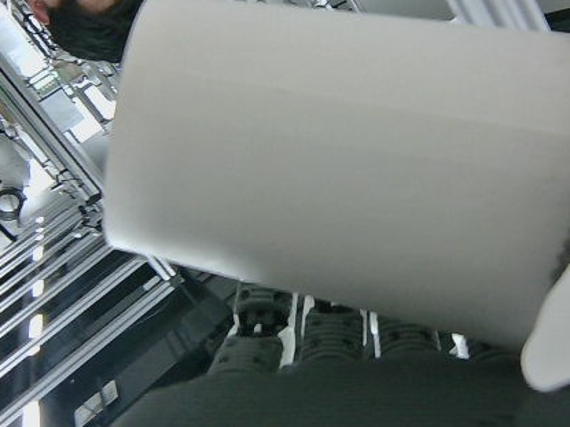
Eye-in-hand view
> how far away is point x=502, y=372 from the camera in this shot
Point x=502, y=372 sits about 9.6 cm away.
> How far is point x=392, y=39 from where the picture was taken?
I'd estimate 11.5 cm.
> How far off is point x=459, y=256 from whoever took this picture?
11.1 cm.
> What's the z-distance of point x=414, y=168 from the camera?
10.8 cm from the camera.
> Point x=144, y=158 and point x=304, y=17: distance?
Roughly 4.1 cm in a straight line.
> Camera-wise, point x=304, y=17 or point x=442, y=411, which is closer?
Point x=442, y=411 sits closer.
> Next, the distance between point x=414, y=168 and point x=442, y=411.
roughly 4.1 cm
